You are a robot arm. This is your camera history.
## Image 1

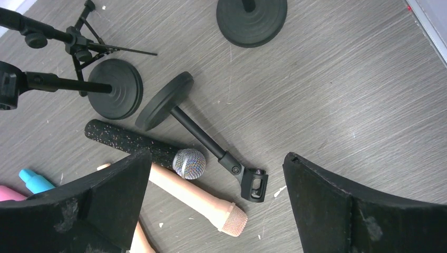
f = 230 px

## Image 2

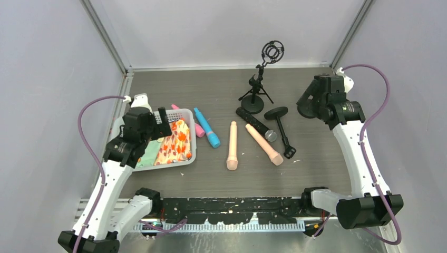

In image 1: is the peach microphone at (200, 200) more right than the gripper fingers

nope

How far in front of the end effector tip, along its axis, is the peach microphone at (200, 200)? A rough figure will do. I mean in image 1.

about 67 millimetres

